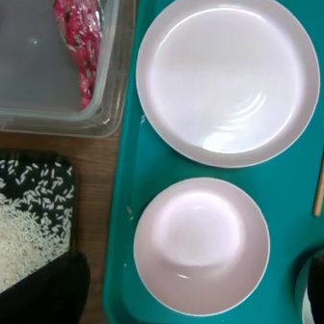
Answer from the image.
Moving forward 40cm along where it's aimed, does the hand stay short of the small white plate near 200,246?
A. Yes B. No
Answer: B
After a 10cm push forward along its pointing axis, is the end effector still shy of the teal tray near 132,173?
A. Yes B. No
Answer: A
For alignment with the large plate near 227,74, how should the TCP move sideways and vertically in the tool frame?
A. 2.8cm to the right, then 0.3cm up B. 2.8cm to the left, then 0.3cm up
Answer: A
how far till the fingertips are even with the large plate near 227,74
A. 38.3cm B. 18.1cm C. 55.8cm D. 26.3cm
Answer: D
